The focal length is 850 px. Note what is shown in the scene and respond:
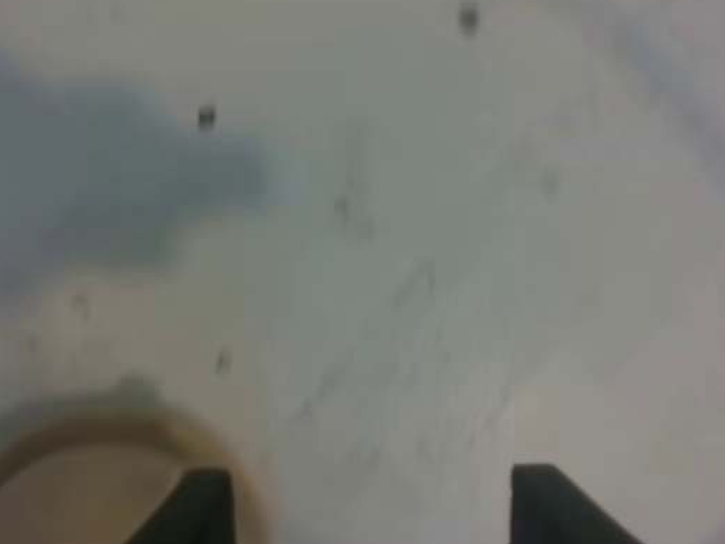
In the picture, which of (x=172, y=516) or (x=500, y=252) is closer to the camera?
(x=172, y=516)

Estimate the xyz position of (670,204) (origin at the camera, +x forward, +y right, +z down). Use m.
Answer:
(0.324, 0.115, -0.025)

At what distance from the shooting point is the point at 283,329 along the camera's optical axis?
0.302 m

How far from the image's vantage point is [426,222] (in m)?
0.308

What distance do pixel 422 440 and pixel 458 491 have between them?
2.4 cm

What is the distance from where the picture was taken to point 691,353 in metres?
0.331

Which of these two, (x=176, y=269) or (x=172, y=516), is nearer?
(x=172, y=516)

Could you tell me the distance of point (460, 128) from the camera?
0.309 meters

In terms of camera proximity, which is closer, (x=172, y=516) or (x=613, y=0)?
(x=172, y=516)

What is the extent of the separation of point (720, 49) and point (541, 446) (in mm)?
161

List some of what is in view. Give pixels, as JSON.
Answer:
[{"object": "blurred tan teapot", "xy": [83, 527]}]

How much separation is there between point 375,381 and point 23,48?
165 millimetres

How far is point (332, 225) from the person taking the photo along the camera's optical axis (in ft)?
0.992

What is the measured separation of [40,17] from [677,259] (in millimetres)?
242

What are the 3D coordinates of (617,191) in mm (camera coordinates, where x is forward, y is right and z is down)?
(320, 94, -30)

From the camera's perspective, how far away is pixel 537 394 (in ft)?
1.054

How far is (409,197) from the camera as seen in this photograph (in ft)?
1.005

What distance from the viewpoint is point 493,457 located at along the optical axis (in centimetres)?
32.1
